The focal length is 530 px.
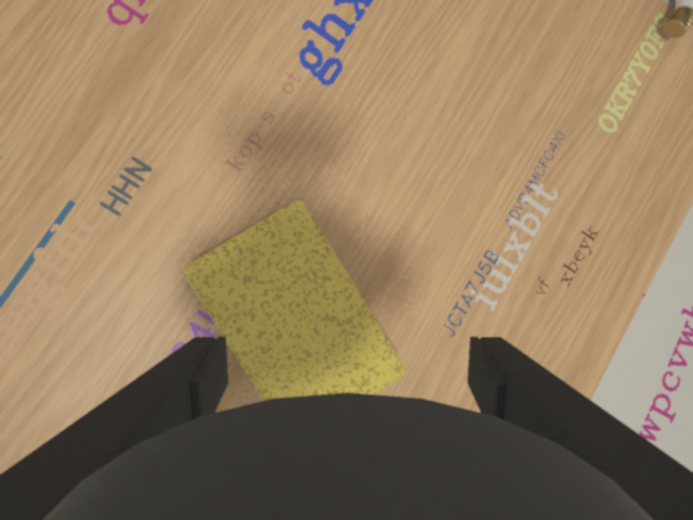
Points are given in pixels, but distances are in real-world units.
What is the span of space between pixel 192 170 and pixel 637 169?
28.0cm

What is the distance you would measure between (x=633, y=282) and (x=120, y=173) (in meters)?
0.317

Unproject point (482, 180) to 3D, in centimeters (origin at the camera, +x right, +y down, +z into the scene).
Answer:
(8.3, -4.9, 32.4)

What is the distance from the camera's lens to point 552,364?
0.328m

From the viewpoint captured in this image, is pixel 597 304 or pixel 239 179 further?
pixel 597 304

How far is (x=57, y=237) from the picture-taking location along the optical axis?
27.6 cm

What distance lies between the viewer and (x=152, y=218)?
0.285 m

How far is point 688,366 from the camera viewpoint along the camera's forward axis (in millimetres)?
347

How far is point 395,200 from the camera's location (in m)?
0.313

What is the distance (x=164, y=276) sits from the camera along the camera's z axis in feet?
0.936

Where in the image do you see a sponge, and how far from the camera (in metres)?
(293,311), 0.271 metres

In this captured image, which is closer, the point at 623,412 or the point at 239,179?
the point at 239,179

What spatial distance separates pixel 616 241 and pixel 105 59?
1.057ft

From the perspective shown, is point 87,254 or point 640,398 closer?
point 87,254

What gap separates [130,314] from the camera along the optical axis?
281mm

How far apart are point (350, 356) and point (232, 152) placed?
130mm

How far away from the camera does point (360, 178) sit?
0.309m

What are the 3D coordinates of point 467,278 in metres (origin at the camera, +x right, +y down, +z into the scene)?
(0.073, 0.011, 0.319)
